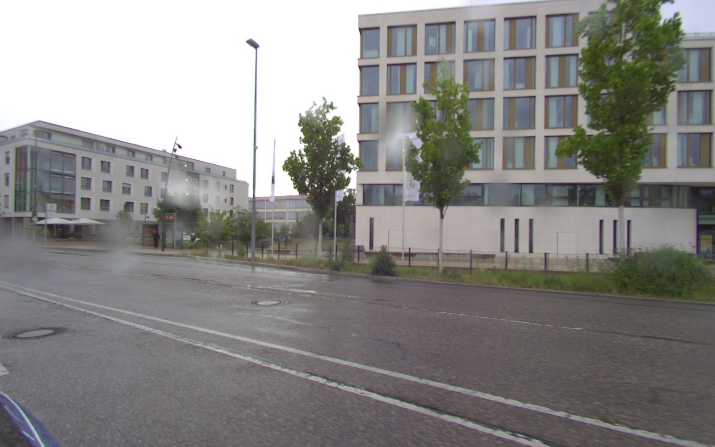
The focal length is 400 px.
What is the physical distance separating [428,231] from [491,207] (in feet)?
18.2

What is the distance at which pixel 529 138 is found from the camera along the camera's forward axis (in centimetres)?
3376

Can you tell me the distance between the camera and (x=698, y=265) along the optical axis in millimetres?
8798

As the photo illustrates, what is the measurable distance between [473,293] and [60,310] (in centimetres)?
873

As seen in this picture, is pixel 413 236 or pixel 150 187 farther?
pixel 150 187

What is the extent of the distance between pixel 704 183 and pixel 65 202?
77081mm

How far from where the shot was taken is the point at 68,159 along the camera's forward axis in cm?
6026

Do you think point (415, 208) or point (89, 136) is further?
point (89, 136)

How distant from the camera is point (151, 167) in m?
72.8

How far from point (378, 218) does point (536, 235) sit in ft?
42.9

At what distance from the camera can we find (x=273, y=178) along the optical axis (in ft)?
85.5

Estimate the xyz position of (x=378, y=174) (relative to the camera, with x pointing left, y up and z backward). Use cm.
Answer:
(-184, 411, -3534)

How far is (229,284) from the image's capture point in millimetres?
11322

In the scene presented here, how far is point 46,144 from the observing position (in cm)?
5552

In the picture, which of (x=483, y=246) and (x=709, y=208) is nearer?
(x=483, y=246)

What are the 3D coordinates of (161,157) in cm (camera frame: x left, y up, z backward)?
(3793, 1236, -7757)

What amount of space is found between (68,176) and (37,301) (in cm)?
6131

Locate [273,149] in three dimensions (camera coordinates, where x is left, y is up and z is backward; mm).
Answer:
(5346, 4557, -25649)

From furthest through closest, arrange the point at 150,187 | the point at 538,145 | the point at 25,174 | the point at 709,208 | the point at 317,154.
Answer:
the point at 150,187, the point at 25,174, the point at 709,208, the point at 538,145, the point at 317,154

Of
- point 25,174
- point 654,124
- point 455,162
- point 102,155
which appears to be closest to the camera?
point 654,124

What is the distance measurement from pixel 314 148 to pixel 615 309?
1054 cm

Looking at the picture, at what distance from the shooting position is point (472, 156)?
12515 millimetres

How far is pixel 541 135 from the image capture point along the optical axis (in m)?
33.4
